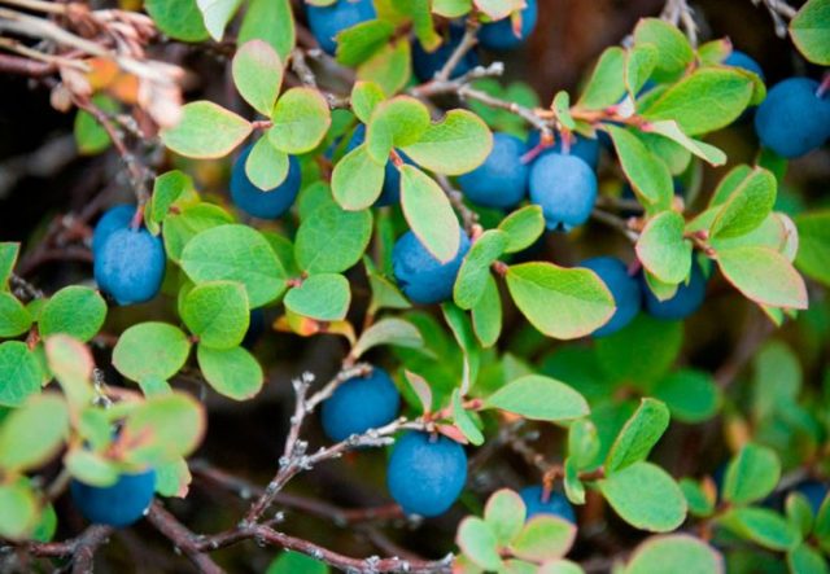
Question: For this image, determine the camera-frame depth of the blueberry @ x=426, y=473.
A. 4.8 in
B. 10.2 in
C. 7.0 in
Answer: C

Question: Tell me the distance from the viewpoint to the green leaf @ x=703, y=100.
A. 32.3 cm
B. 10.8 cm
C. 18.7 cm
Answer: C

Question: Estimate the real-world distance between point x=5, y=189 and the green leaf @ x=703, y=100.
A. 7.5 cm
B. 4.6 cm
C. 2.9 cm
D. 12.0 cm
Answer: D

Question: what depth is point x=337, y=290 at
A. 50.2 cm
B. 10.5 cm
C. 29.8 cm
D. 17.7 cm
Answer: D

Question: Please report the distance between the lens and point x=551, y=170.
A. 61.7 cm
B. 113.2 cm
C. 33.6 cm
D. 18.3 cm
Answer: D

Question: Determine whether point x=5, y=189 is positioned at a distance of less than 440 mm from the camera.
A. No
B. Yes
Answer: B

